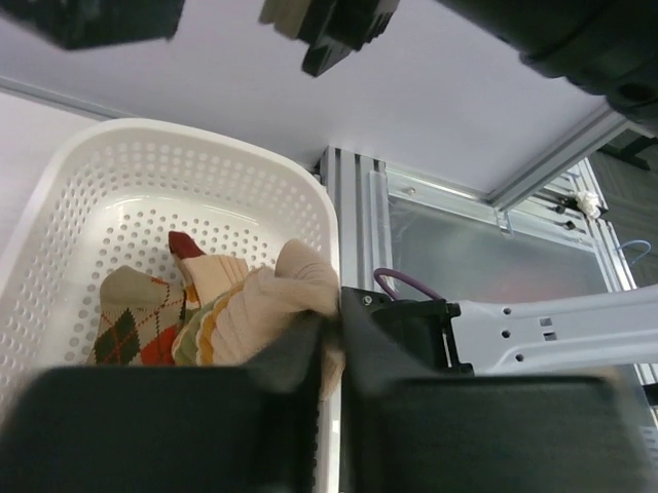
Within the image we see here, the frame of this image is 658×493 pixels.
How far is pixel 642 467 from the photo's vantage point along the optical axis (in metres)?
0.03

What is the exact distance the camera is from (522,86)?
0.48m

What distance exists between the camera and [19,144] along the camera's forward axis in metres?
0.38

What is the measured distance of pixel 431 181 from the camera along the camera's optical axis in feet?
1.97

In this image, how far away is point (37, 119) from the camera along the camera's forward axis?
404 millimetres

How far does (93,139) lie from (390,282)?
1.101 ft

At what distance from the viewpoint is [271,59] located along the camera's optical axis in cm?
44.1

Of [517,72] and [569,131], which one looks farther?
[569,131]

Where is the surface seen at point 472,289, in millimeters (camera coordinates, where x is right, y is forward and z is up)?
(186, 543, -55)

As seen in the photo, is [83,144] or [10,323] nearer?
[10,323]

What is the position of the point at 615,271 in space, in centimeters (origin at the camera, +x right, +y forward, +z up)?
(48.6, 69.1, -4.1)

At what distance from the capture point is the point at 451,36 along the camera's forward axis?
0.42 m

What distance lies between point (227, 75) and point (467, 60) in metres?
0.27

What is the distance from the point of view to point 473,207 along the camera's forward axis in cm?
62.0

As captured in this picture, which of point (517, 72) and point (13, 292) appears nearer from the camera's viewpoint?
point (13, 292)

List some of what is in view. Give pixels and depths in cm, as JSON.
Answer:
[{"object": "argyle sock", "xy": [129, 330], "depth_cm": 31.9}, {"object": "tan sock", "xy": [293, 293], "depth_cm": 13.7}, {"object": "aluminium rail", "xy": [355, 216], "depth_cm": 51.4}, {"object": "striped sock", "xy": [210, 282], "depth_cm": 35.4}]

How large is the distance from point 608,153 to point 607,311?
2578mm

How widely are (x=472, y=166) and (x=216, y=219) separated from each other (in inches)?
14.91
